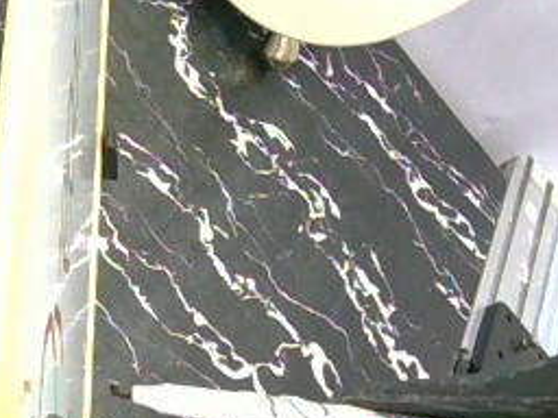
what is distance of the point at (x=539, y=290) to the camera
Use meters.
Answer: 0.801 meters or so.
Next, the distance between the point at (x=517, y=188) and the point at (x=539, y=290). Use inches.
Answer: It's about 3.5 inches.
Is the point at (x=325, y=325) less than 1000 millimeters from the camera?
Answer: yes
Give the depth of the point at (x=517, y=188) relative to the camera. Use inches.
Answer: It's 33.0 inches away.
